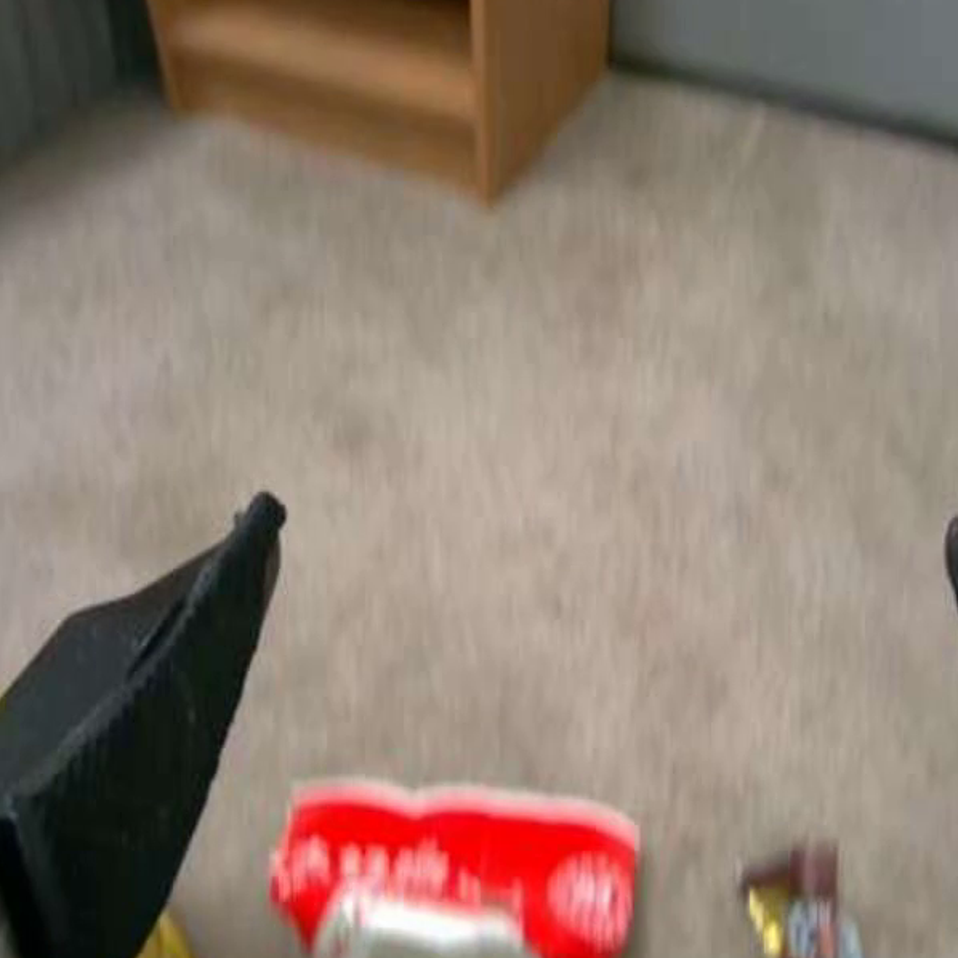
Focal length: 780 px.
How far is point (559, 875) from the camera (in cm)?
31.8
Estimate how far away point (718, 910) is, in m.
0.345
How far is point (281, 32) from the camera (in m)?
0.791
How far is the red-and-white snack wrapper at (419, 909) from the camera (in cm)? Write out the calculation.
Actual size: about 14.2 cm
Edges: (272, 892), (627, 934)
Apparent size = sqrt((627 - 272)^2 + (934 - 892)^2) = 357 px
Distance = focal length * actual size / apparent size = 780 * 14.2 / 357 = 31.0 cm
